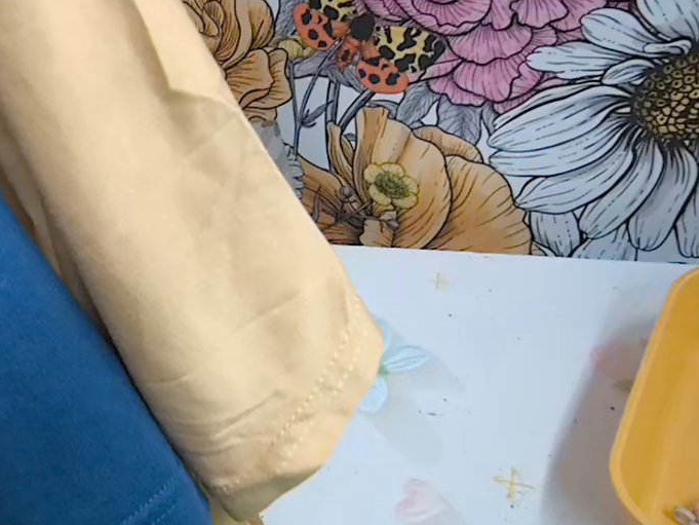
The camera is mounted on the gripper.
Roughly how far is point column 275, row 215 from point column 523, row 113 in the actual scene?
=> 22.4 in.
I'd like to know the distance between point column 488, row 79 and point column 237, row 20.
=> 10.6 in.
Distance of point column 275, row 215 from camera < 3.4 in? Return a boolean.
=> False
